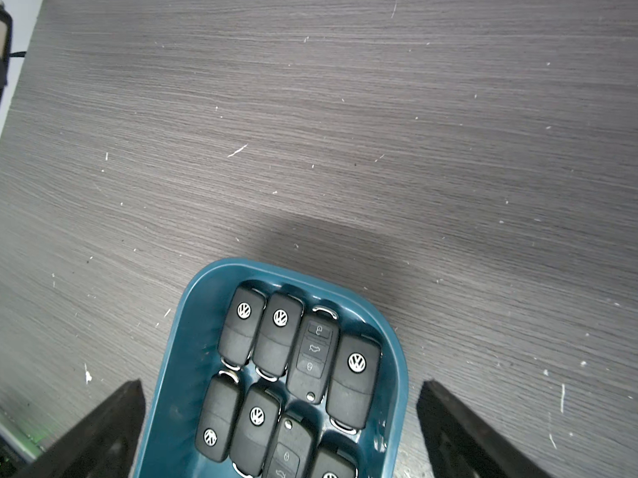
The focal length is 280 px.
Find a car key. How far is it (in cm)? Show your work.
Position in the image: (350, 393)
Edge pixels: (343, 428), (362, 337)
Apparent size = sqrt((362 - 343)^2 + (428 - 337)^2) = 93 px
Physical size: about 6.6 cm
Distance from the camera = focal length * physical size / apparent size = 280 * 6.6 / 93 = 19.9 cm
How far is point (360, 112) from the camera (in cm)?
26.0
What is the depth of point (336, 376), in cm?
21.6
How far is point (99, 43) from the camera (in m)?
0.409
